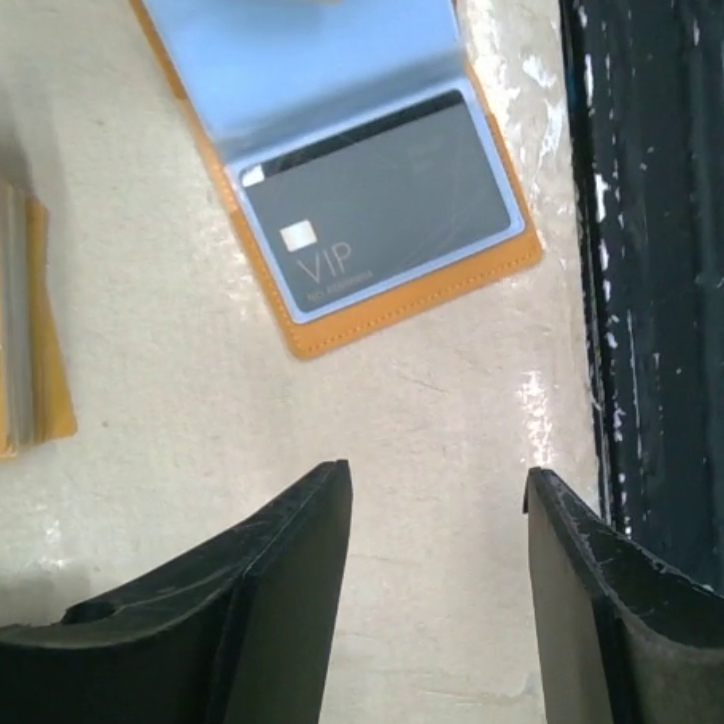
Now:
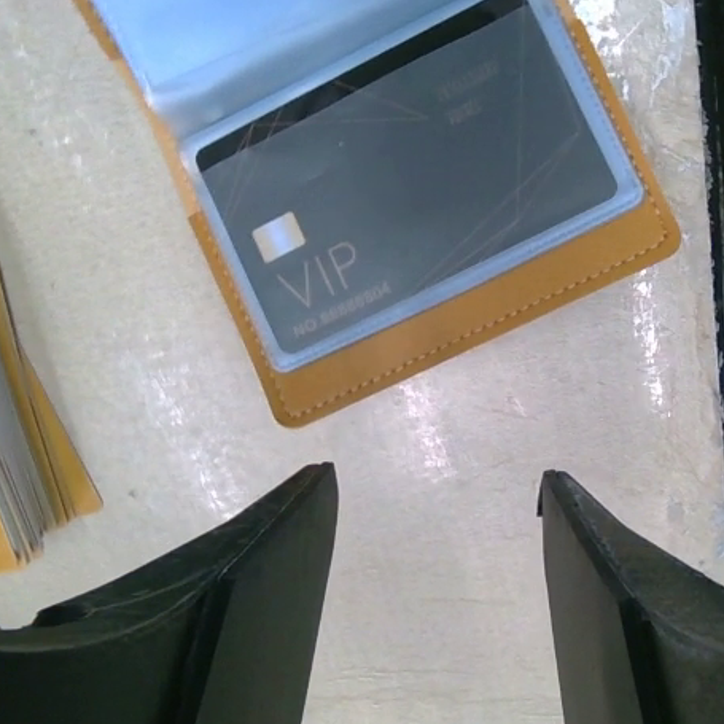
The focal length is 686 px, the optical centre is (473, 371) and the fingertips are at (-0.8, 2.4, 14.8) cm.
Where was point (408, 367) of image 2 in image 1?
[377, 325]
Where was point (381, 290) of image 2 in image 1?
[366, 275]
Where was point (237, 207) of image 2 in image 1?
[269, 213]
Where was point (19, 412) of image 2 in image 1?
[30, 336]
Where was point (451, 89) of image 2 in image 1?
[415, 151]
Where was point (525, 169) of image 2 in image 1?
[457, 206]
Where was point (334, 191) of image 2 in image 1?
[338, 209]
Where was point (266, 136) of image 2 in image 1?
[291, 166]
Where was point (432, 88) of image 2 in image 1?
[403, 148]
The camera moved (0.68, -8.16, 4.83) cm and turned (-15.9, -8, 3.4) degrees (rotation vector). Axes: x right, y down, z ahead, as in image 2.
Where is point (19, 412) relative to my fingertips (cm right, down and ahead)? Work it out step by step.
In image 1: (30, 336)
Lens distortion: small
Corrected for the turn = (30, 336) rotated by (15.9, 8, -3.4) degrees = (132, 171)
Parallax in y = 171 - 412 = -241 px
Pixels from centre = 171 - 371 = -200 px
Depth = (focal length * move down - pixels from centre * move ahead) / parallax = (686 * (-8.16) - (-200) * 4.83) / (-241) = (-5597.76 - (-966)) / (-241) = -4631.76 / (-241) = 19.2 cm
Right of the camera ~ -12.9 cm
Down from the camera ~ 1.2 cm
From the fingertips = (right, down, depth) - fingertips = (-12.9, 1.2, 19.2) - (-0.8, 2.4, 14.8) = (-12.1, -1.2, 4.4) cm
If I closed now, would that point be between the fingertips? no
